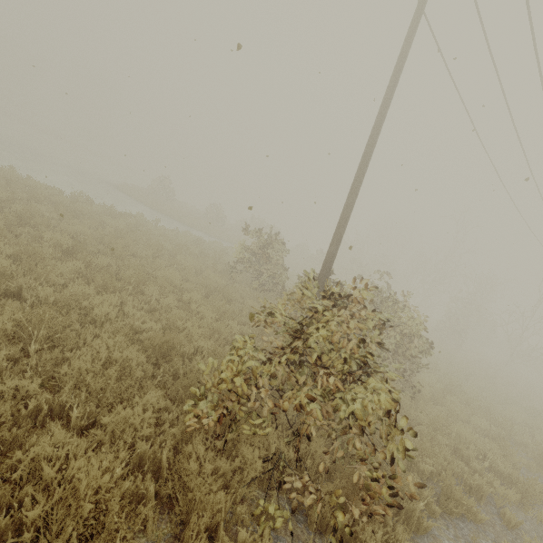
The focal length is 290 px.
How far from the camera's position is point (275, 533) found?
3.34 meters

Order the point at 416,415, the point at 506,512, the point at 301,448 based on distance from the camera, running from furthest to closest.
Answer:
1. the point at 416,415
2. the point at 506,512
3. the point at 301,448

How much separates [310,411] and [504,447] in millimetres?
7110

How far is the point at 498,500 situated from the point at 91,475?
7379mm

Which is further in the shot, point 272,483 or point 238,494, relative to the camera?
point 272,483

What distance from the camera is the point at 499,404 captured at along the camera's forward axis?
13.5 m

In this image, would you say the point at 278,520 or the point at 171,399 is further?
the point at 171,399

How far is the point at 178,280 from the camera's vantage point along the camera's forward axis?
8.60 metres

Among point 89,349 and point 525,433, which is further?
point 525,433

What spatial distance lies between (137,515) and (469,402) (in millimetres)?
11725

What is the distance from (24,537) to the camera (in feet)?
7.28

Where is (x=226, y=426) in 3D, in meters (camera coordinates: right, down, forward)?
(-0.68, 2.31, 4.37)

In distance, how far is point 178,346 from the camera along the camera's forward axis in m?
5.35

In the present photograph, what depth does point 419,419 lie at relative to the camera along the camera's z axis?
7779mm

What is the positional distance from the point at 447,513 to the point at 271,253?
885 cm

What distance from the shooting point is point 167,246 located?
12.3 m

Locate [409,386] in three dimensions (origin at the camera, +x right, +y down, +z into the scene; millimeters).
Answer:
(4203, 3490, 8923)

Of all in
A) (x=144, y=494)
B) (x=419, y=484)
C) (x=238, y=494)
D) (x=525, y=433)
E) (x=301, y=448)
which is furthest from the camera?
(x=525, y=433)

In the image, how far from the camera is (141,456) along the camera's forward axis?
3470 mm

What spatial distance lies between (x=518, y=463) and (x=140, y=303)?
34.2 ft
